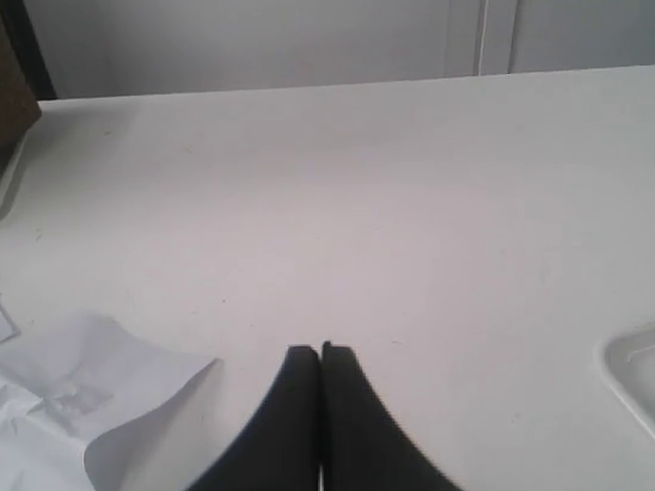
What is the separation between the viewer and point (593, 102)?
24.97 inches

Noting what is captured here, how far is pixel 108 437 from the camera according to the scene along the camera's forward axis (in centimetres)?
28.9

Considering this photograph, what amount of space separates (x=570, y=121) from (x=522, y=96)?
7.4 cm

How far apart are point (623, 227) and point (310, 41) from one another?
0.734 meters

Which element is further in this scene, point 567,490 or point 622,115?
point 622,115

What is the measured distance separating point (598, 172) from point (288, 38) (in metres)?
0.678

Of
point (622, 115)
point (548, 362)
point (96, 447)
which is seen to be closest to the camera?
point (96, 447)

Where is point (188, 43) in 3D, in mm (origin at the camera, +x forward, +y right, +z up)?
(1055, -252, 366)

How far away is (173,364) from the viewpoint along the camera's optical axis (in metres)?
0.354

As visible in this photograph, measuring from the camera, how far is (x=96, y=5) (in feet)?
3.338

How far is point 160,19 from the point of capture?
1029 mm

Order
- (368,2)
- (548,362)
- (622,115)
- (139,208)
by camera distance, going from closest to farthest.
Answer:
(548,362) < (139,208) < (622,115) < (368,2)

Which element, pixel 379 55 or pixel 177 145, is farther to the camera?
pixel 379 55

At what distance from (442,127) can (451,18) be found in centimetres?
50.5

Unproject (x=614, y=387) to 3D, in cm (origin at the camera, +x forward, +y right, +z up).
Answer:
(32.5, 15.4, -7.6)

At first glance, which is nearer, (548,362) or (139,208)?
(548,362)

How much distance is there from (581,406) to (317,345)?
0.150 m

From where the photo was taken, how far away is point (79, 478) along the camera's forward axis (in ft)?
0.926

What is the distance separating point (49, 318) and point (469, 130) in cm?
42.0

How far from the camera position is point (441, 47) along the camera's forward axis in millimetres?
1048

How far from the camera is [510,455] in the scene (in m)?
0.303

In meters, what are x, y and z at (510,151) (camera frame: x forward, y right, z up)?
(0.560, 0.173, 0.089)

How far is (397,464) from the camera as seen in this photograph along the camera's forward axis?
77mm
